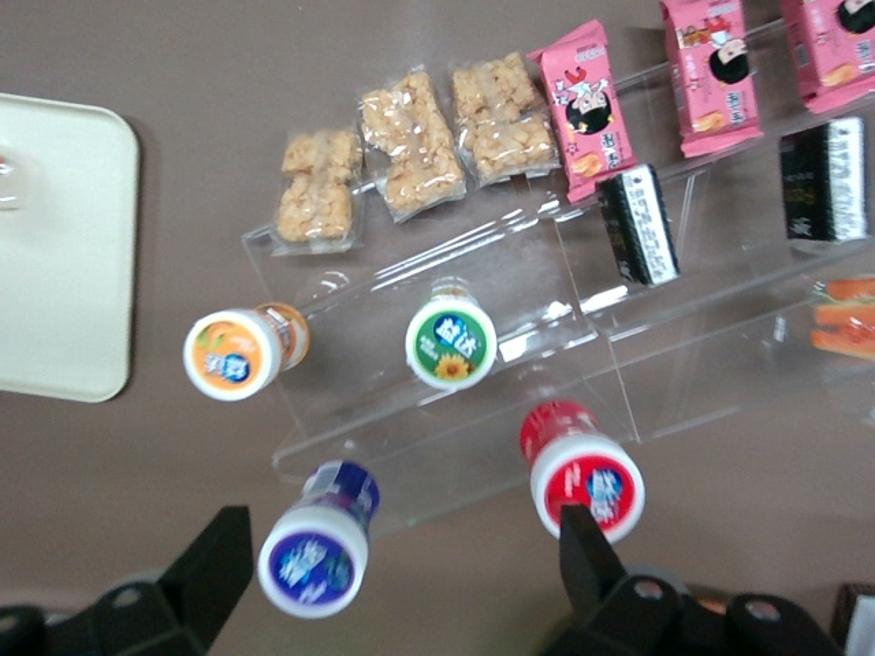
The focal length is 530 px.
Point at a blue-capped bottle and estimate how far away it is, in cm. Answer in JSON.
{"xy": [317, 554], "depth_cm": 26.7}
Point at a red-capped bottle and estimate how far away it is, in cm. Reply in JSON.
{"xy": [585, 472], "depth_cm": 26.1}
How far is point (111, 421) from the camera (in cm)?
50.4
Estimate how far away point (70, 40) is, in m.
0.454
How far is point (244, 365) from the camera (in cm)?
31.6
